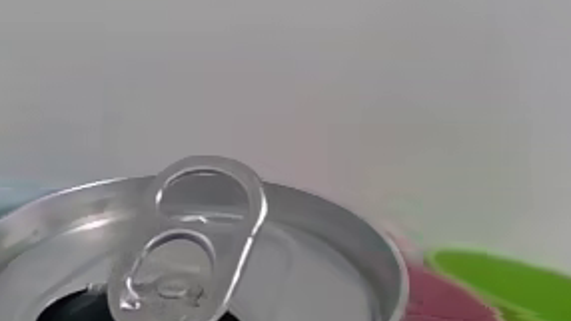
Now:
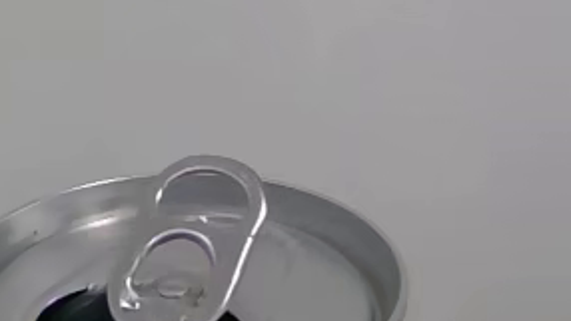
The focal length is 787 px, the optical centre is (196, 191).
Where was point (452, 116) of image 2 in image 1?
out of view
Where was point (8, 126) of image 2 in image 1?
out of view
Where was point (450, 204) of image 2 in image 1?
out of view
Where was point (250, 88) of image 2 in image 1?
out of view
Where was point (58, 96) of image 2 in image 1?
out of view
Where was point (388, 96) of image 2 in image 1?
out of view
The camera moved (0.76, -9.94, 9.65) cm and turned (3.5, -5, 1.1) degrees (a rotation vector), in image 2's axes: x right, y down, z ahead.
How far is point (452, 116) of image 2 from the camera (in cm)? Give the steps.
In image 1: out of view, so can't triangulate
Estimated depth ≈ 37.8 cm
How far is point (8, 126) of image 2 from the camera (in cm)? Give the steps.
In image 1: out of view, so can't triangulate
Estimated depth ≈ 31.1 cm
